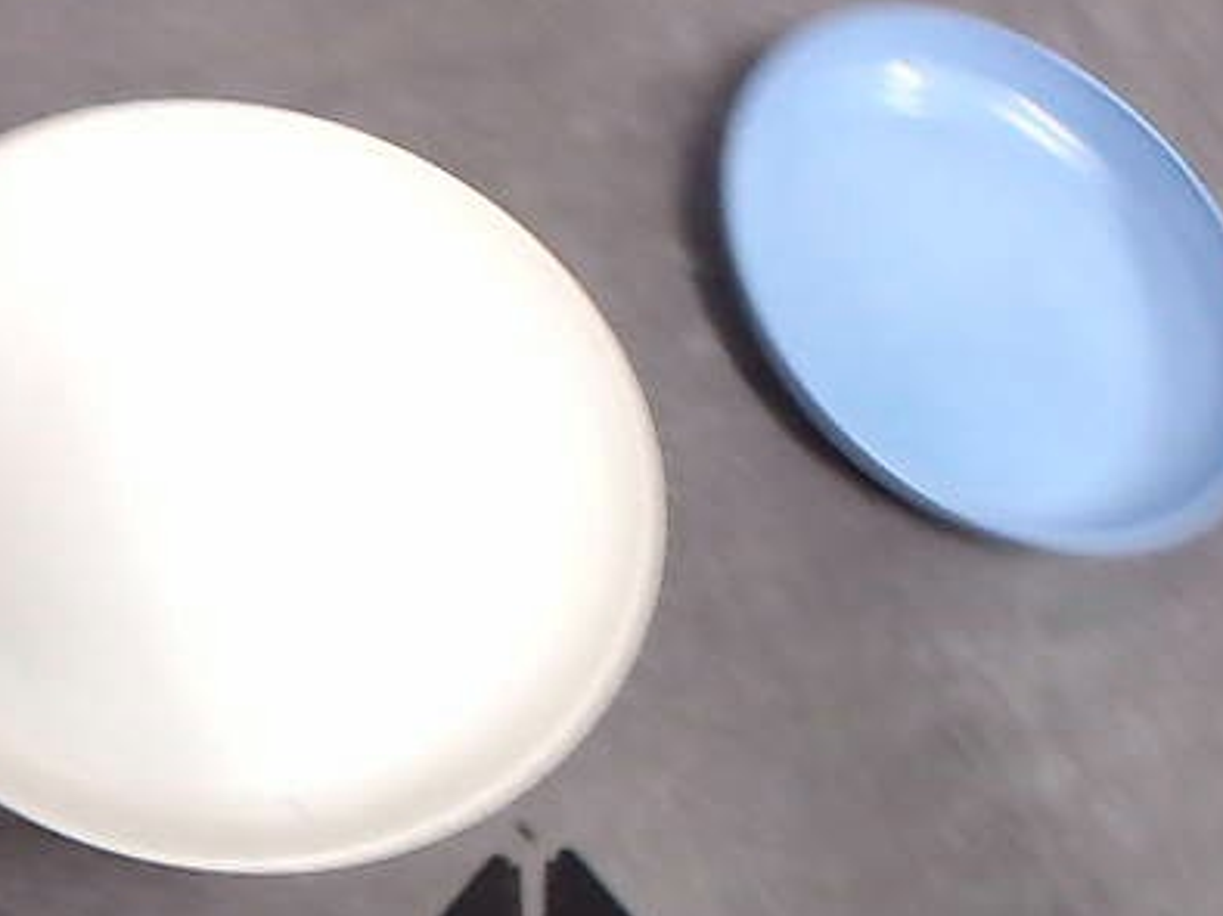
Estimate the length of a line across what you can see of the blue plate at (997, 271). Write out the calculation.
True size: about 20.5 cm
Opposite edges: (762, 57), (1222, 518)
Size in pixels = sqrt((1222 - 762)^2 + (518 - 57)^2) = 651 px
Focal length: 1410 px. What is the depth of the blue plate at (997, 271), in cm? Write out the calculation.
Distance from the camera = focal length * true size / size in pixels = 1410 * 20.5 / 651 = 44.4 cm
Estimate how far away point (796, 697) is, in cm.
39.1
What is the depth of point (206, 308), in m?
0.372
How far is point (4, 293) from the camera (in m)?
0.348
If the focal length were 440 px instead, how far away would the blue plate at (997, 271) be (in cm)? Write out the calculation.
Distance from the camera = focal length * true size / size in pixels = 440 * 20.5 / 651 = 13.9 cm
